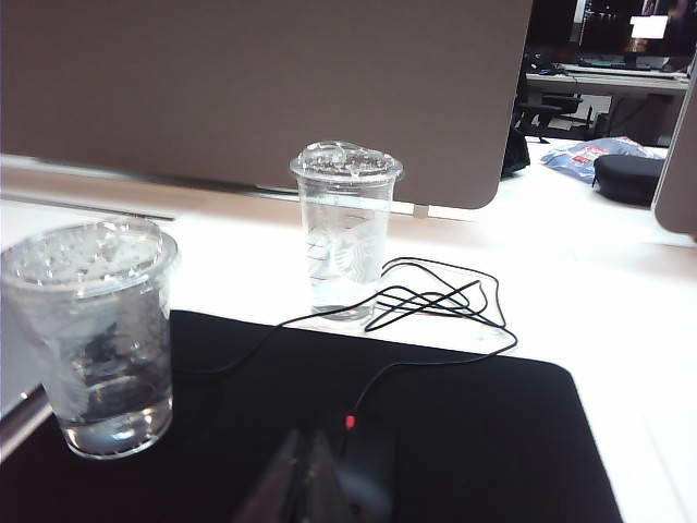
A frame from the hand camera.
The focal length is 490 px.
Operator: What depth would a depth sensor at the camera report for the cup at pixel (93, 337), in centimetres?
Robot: The scene depth at the cup at pixel (93, 337) is 25.9 cm.
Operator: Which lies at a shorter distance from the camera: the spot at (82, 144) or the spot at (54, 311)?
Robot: Measured from the camera, the closer of the spot at (82, 144) and the spot at (54, 311) is the spot at (54, 311).
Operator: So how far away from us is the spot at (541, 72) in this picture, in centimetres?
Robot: The scene depth at the spot at (541, 72) is 312.9 cm.
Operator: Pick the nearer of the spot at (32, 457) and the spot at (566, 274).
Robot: Between the spot at (32, 457) and the spot at (566, 274), the one closer to the camera is the spot at (32, 457).
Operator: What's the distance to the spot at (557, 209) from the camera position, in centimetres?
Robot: The photo places the spot at (557, 209) at a depth of 77.7 cm.
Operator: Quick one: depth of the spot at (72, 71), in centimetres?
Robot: The distance between the lens and the spot at (72, 71) is 73.9 cm.
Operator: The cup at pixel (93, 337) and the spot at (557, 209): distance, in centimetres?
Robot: The segment joining the cup at pixel (93, 337) and the spot at (557, 209) has a length of 69.8 cm.
